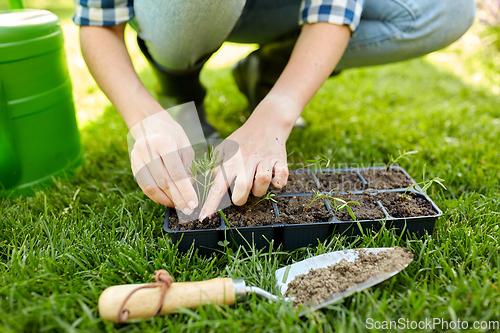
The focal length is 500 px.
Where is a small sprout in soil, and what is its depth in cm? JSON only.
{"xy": [204, 172], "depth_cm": 57.8}
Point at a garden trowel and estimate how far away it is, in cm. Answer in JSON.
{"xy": [222, 290], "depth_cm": 46.5}
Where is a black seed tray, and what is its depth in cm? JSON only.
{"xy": [307, 230], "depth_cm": 54.6}
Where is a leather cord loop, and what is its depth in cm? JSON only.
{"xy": [159, 282], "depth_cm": 45.6}
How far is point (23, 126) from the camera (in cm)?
65.9
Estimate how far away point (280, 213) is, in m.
0.563
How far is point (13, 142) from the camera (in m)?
0.653
